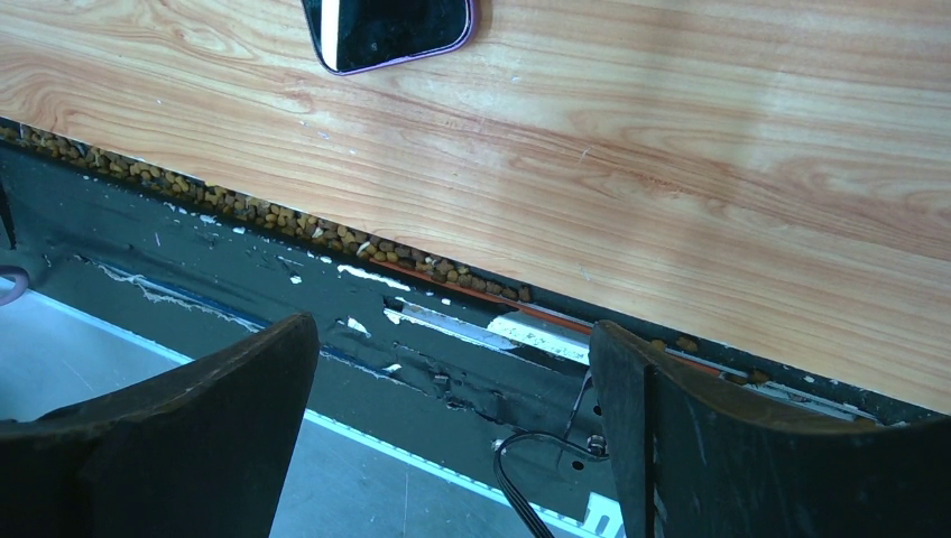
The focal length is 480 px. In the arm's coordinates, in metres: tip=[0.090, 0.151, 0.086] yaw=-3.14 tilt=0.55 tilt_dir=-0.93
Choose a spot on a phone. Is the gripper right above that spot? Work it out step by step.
Phone: pixel (371, 34)
Going straight down, the gripper lands at: (516, 238)
Gap right in the picture ≈ -0.057 m
Gap up in the picture ≈ 0.082 m
Picture right, in the arm's axes = (cos(yaw), sin(yaw)) = (cos(-3.14), sin(-3.14)) = (-1.000, -0.002)
Picture up, in the arm's axes = (-sin(yaw), cos(yaw)) = (0.002, -1.000)
Move = gap right * picture right + gap up * picture up = -0.057 * (-1.000, -0.002) + 0.082 * (0.002, -1.000) = (0.057, -0.082) m
New position = tip + move = (0.090, 0.151) + (0.057, -0.082) = (0.147, 0.069) m
Distance to move = sqrt(0.057^2 + (-0.082)^2) = 0.100 m
Lined up (within 0.02 m)? 0.100 >= 0.02, so no
